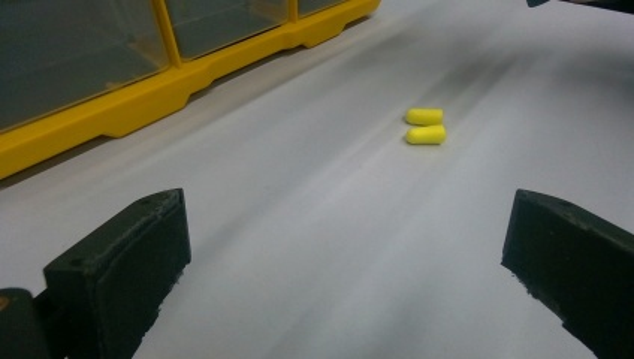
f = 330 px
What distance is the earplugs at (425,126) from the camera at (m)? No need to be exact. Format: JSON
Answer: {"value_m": 0.23}
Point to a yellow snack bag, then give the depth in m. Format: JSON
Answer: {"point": null, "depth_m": null}
